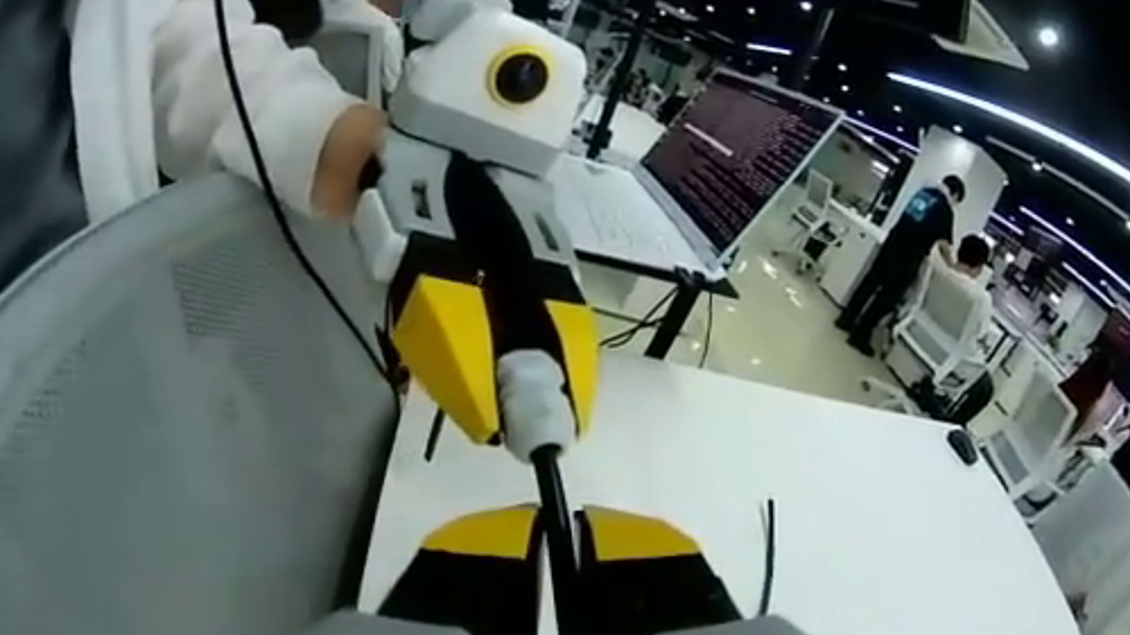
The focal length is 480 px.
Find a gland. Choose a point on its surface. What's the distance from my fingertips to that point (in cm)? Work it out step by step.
Where the fingertips would meet: at (585, 516), depth ≈ 12.5 cm
Gland: at (534, 405), depth ≈ 12.3 cm
Forward = object depth − fingertip depth = 12.3 − 12.5 = -0.2 cm
Right of the fingertips ≈ -1.4 cm
Down from the fingertips ≈ -3.4 cm
Total distance = √(forward² + right² + down²) = √((-0.2)² + (-1.4)² + (-3.4)²) = 3.7 cm
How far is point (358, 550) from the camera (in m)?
0.304
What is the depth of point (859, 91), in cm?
439.9
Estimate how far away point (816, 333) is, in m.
3.043
